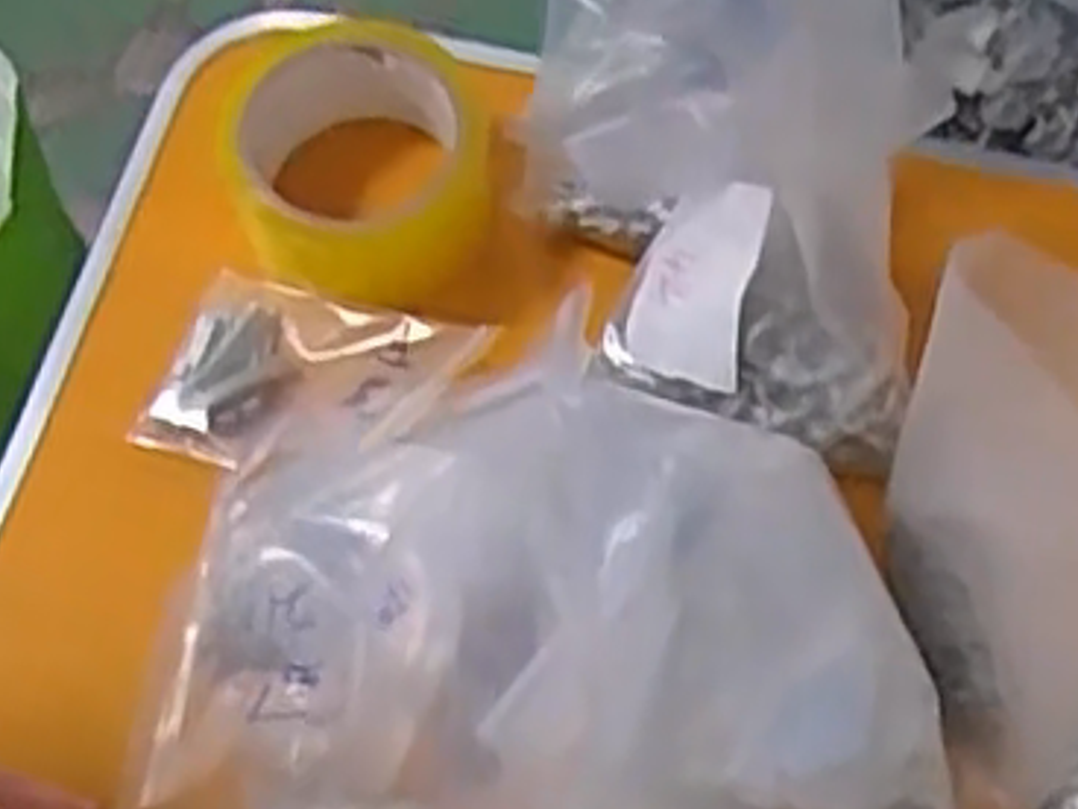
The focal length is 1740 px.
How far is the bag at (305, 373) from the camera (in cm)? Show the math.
Opposite edges: (132, 438), (489, 331)
Actual span ≈ 13.4 cm
Apparent span = sqrt((489 - 132)^2 + (438 - 331)^2) = 373 px
Depth = focal length * actual span / apparent span = 1740 * 13.4 / 373 = 62.5 cm
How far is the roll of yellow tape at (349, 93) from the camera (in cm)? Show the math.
Opposite edges: (360, 21), (360, 307)
Actual span ≈ 10.7 cm
Apparent span = 307 - 21 = 286 px
Depth = focal length * actual span / apparent span = 1740 * 10.7 / 286 = 65.1 cm
